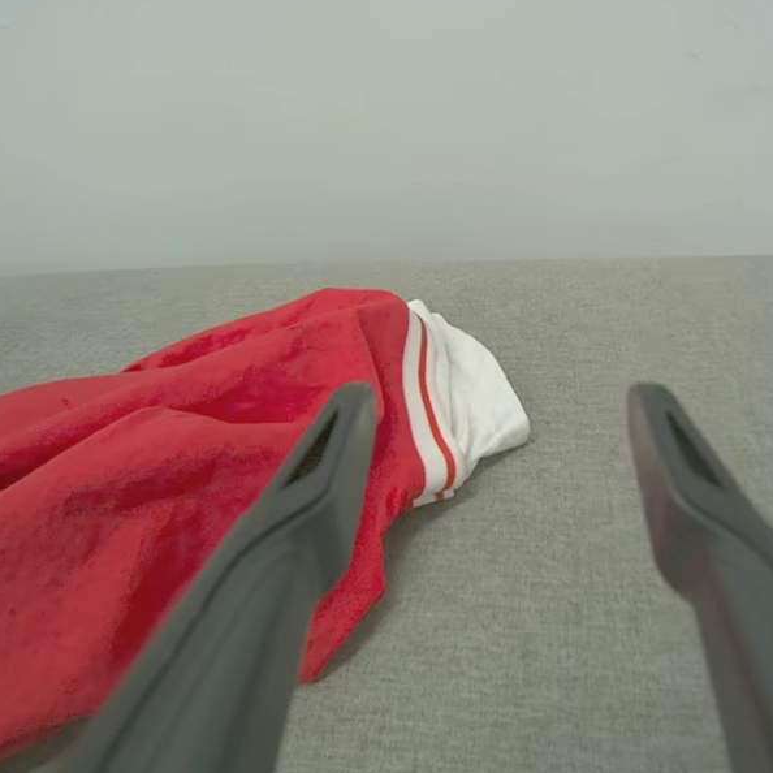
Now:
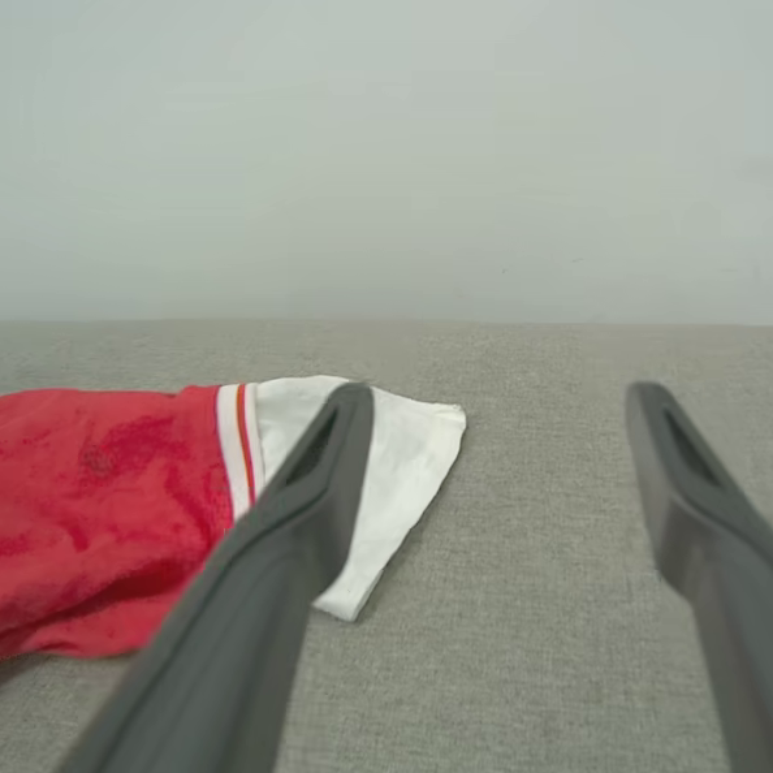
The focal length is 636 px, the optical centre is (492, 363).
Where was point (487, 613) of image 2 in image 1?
[464, 540]
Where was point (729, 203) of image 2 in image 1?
[715, 132]
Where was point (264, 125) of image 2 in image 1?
[228, 63]
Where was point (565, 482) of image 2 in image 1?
[545, 409]
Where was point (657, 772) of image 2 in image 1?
[641, 690]
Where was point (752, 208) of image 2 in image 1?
[740, 136]
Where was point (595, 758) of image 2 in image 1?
[576, 678]
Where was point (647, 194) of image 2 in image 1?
[630, 124]
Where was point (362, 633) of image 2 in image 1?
hidden
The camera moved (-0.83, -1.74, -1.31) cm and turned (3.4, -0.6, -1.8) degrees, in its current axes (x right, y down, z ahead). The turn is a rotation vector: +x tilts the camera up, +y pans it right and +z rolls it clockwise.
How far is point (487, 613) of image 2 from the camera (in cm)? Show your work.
Match in image 1: (464, 540)
Lens distortion: small
With the camera's turn undone = (464, 540) rotated by (-3.4, 0.6, 1.8) degrees = (464, 580)
Shift in y = 580 - 613 = -33 px
Pixels from centre = 580 - 363 = 217 px
Depth = (focal length * move down - pixels from centre * move ahead) / shift = (636 * (-1.74) - 217 * (-1.31)) / (-33) = (-1106.64 - (-284.27)) / (-33) = -822.37 / (-33) = 24.9 cm
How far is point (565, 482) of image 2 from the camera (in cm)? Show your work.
Match in image 1: (545, 409)
Lens distortion: small
With the camera's turn undone = (545, 409) rotated by (-3.4, 0.6, 1.8) degrees = (550, 449)
Shift in y = 449 - 482 = -33 px
Pixels from centre = 449 - 363 = 86 px
Depth = (focal length * move down - pixels from centre * move ahead) / shift = (636 * (-1.74) - 86 * (-1.31)) / (-33) = (-1106.64 - (-112.66)) / (-33) = -993.98 / (-33) = 30.1 cm
